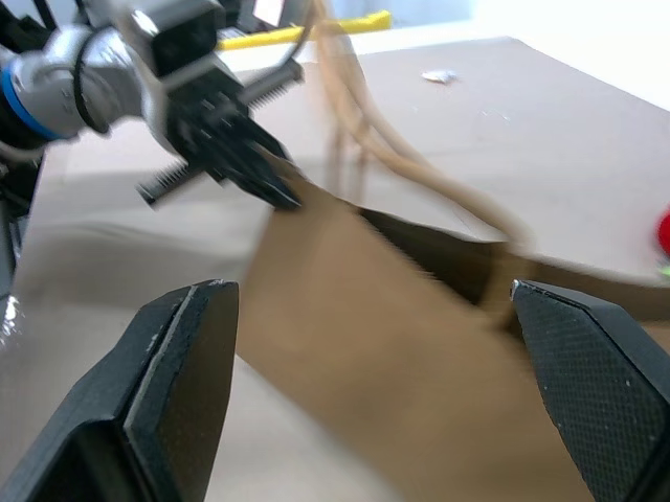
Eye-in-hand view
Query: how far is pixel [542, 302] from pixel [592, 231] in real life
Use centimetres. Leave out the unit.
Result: 30.4
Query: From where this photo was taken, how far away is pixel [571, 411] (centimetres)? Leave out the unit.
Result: 7.9
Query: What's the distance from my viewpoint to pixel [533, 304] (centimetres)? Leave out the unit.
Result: 9.4
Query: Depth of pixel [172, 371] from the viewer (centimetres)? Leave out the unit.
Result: 6.2
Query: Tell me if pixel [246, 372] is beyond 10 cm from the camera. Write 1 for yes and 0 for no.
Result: 1
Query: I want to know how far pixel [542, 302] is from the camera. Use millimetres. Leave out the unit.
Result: 89
